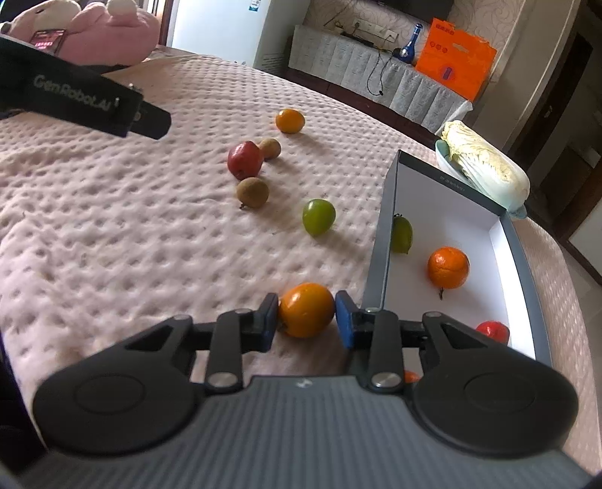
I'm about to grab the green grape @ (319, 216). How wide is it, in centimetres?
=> 3.0 cm
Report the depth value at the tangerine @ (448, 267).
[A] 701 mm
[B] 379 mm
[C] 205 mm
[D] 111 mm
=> [C]
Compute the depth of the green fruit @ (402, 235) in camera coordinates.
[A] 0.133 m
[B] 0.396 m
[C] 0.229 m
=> [C]
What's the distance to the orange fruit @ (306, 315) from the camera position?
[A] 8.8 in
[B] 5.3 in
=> [B]
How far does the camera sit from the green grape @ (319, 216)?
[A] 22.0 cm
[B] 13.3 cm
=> [A]
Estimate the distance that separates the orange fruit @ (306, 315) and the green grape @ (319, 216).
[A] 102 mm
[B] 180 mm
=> [A]
